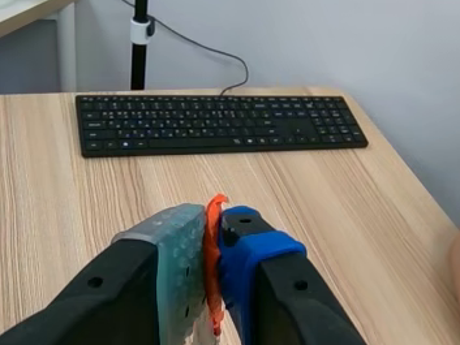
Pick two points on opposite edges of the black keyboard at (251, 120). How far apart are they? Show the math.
True size: about 40.5 cm
Edges: (79, 126), (354, 118)
Size in pixels = sqrt((354 - 79)^2 + (126 - 118)^2) = 275 px
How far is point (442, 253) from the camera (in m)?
0.642
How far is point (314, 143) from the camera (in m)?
0.738
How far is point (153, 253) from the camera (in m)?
0.099
